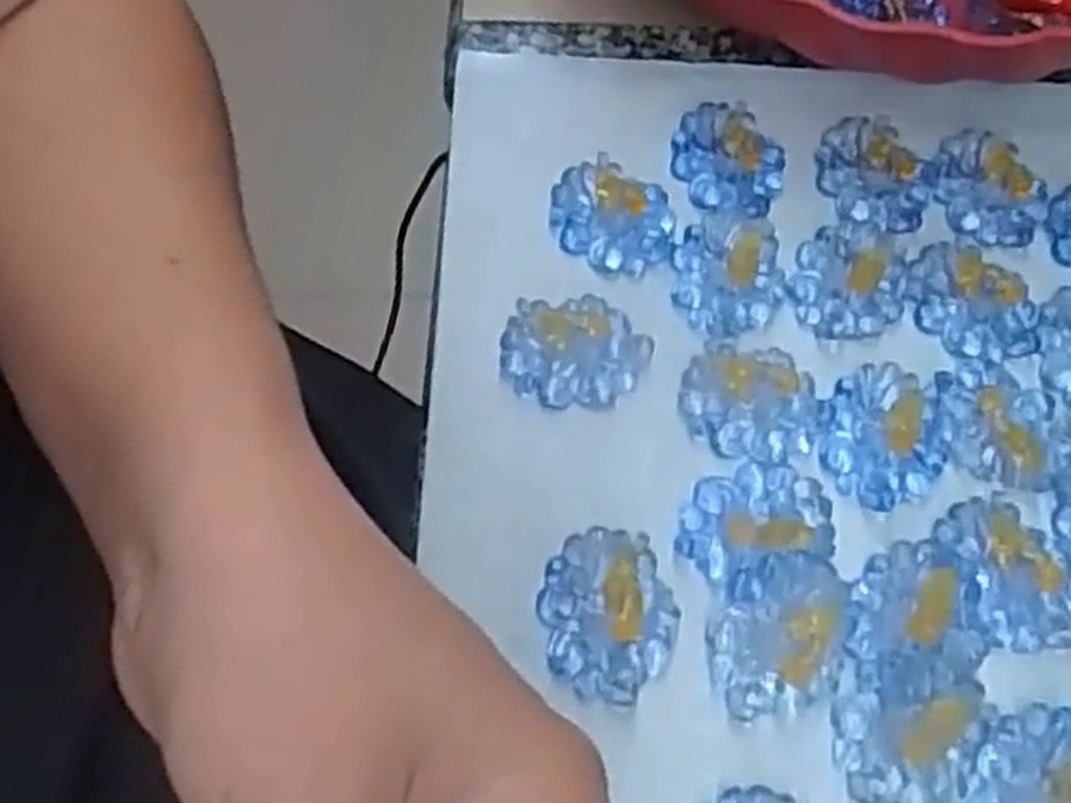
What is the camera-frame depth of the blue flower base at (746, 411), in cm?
28.0
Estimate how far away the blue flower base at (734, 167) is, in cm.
31.8
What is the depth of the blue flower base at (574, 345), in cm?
28.8
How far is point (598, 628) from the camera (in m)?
0.253
